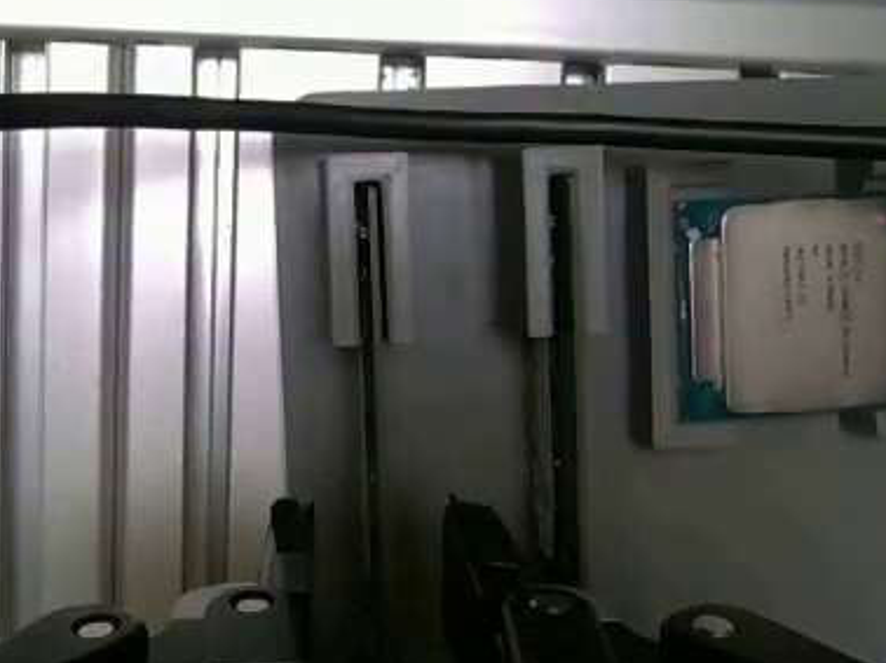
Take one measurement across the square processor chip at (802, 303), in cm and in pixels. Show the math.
Actual size ≈ 4.2 cm
Endpoints: (796, 201), (810, 411)
Size in the image = √((810 − 796)² + (411 − 201)²) = 210 px
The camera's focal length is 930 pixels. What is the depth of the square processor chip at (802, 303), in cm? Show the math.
Depth = focal length × actual size / size in the image = 930 × 4.2 / 210 = 18.6 cm
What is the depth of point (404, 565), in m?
0.194
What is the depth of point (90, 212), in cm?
19.8
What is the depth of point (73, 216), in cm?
19.8
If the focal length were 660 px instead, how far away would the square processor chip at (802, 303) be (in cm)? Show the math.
Depth = focal length × actual size / size in the image = 660 × 4.2 / 210 = 13.2 cm
